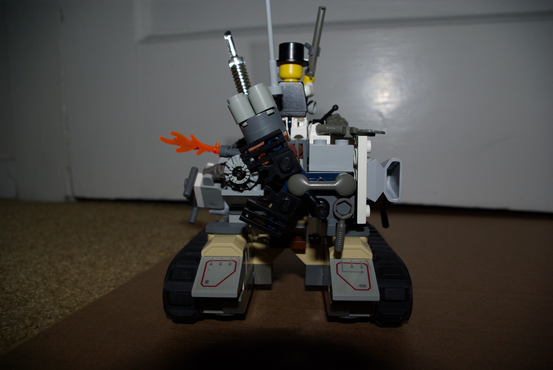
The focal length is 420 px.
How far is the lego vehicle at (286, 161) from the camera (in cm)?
19.5
